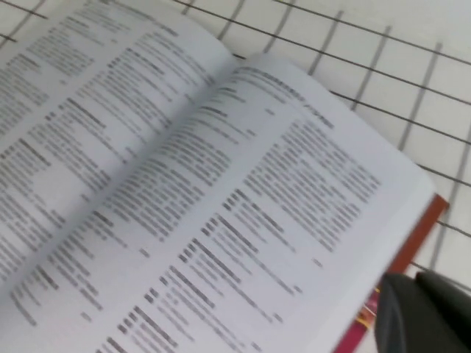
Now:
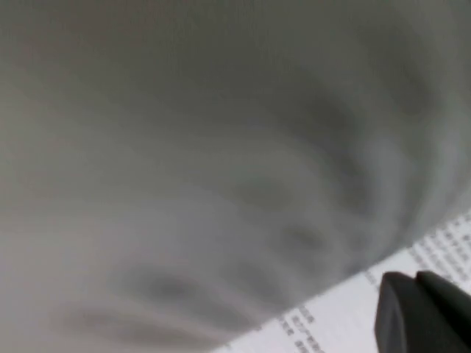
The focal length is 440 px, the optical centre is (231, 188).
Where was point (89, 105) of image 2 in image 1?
out of view
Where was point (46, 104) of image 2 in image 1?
out of view
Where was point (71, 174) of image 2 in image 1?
out of view
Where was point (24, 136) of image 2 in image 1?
out of view
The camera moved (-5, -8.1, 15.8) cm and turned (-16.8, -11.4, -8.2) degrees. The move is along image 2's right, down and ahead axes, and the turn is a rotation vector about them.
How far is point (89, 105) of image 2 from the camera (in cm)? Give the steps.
In image 1: out of view, so can't triangulate
Depth ~ 18.3 cm
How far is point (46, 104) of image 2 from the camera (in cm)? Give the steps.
In image 1: out of view, so can't triangulate
Depth ~ 18.2 cm
